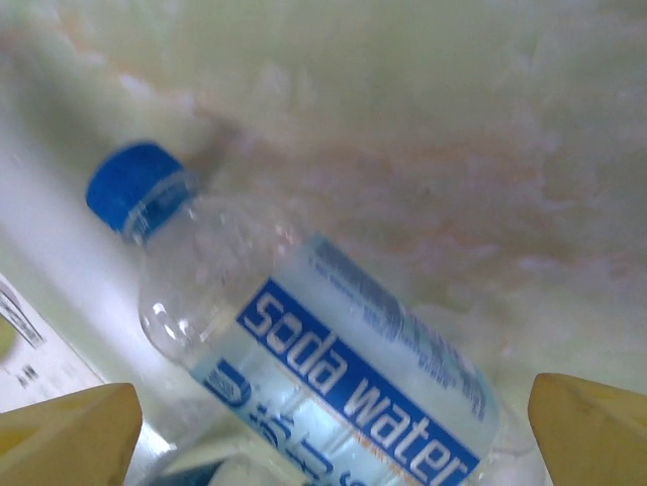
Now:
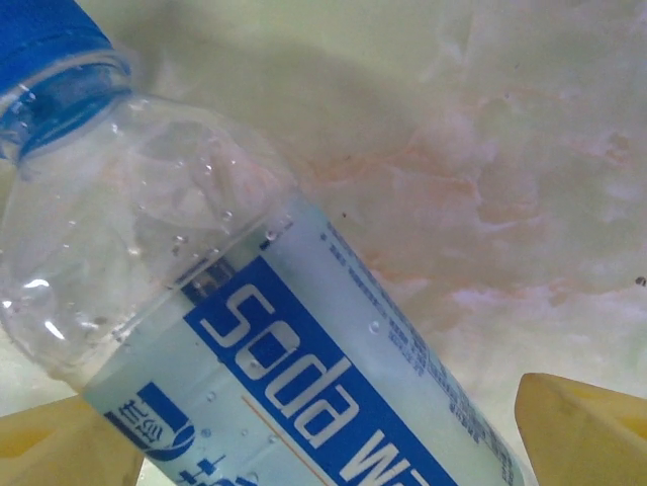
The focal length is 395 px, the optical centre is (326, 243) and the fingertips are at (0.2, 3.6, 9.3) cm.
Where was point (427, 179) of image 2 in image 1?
[497, 164]
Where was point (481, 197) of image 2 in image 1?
[544, 180]
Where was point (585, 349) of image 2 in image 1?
[644, 323]
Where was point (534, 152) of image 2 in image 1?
[593, 144]
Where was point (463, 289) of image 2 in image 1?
[527, 256]
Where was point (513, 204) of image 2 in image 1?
[573, 186]
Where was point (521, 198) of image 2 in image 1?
[581, 182]
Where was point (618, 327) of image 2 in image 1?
out of view
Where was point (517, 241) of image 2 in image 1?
[577, 218]
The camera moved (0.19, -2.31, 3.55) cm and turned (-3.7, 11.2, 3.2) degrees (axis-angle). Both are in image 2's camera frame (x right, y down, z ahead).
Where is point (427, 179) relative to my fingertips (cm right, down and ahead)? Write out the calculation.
Same point in image 1: (497, 164)
Lens distortion: small
Corrected for the turn = (497, 164) rotated by (3.7, -11.2, -3.2) degrees = (408, 136)
Disparity in y = 136 - 179 = -43 px
Pixels from centre = 136 - 243 = -107 px
Depth = (focal length * move down - pixels from centre * move ahead) / disparity = (395 * (-2.31) - (-107) * 3.55) / (-43) = (-912.45 - (-379.85)) / (-43) = -532.6 / (-43) = 12.4 cm
Right of the camera = (x - centre x) * depth / focal length = (427 - 326) * 12.4 / 395 = 3.2 cm
Down from the camera = (y - centre y) * depth / focal length = (179 - 243) * 12.4 / 395 = -2.0 cm
From the fingertips = (right, down, depth) - fingertips = (3.2, -2.0, 12.4) - (0.2, 3.6, 9.3) = (3.0, -5.6, 3.1) cm
Would closing now pinch that exact spot? no
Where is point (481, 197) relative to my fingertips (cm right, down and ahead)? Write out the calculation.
Same point in image 1: (544, 180)
Lens distortion: small
Corrected for the turn = (544, 180) rotated by (3.7, -11.2, -3.2) degrees = (450, 150)
Disparity in y = 150 - 197 = -47 px
Pixels from centre = 150 - 243 = -93 px
Depth = (focal length * move down - pixels from centre * move ahead) / disparity = (395 * (-2.31) - (-93) * 3.55) / (-47) = (-912.45 - (-330.15)) / (-47) = -582.3 / (-47) = 12.4 cm
Right of the camera = (x - centre x) * depth / focal length = (481 - 326) * 12.4 / 395 = 4.9 cm
Down from the camera = (y - centre y) * depth / focal length = (197 - 243) * 12.4 / 395 = -1.4 cm
From the fingertips = (right, down, depth) - fingertips = (4.9, -1.4, 12.4) - (0.2, 3.6, 9.3) = (4.7, -5.0, 3.1) cm
Would closing now pinch that exact spot? no
